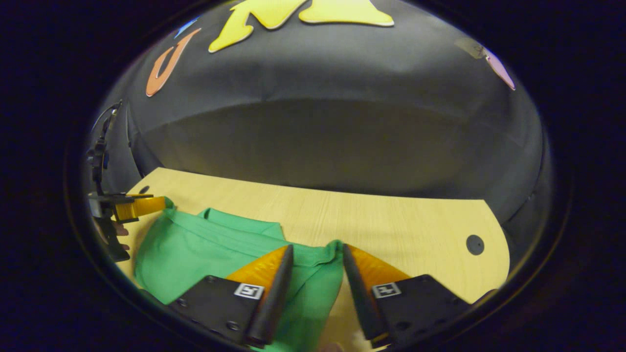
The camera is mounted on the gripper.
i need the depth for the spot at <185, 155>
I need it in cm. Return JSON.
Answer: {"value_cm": 30.8}
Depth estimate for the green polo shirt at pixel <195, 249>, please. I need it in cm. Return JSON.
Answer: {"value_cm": 14.9}
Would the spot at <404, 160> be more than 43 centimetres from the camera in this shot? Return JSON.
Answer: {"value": false}
